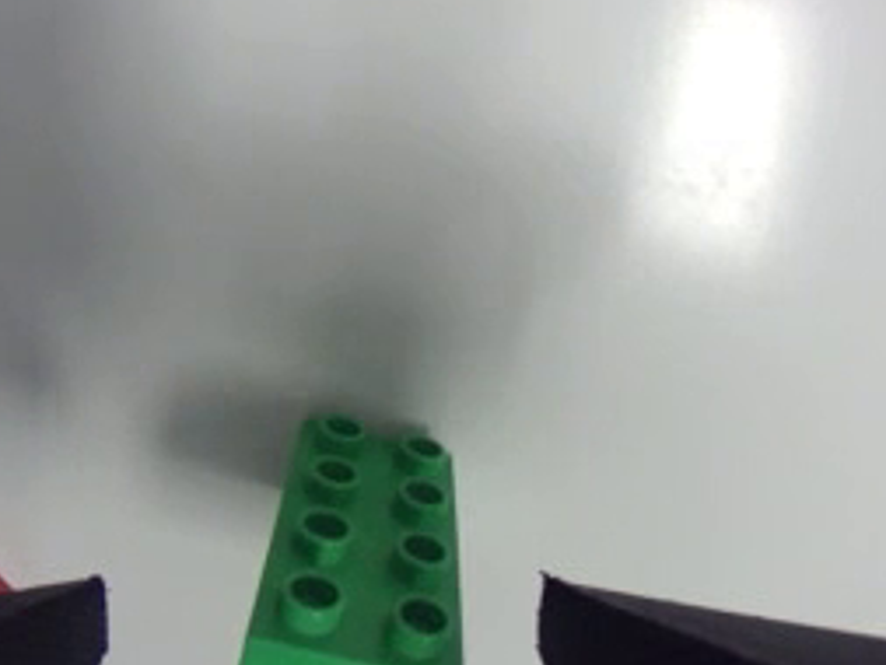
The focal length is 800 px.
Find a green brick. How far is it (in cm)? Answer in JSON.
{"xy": [351, 656], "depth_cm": 10.5}
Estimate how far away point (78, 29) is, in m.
0.127
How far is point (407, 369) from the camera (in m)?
0.152
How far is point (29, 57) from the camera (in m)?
0.130
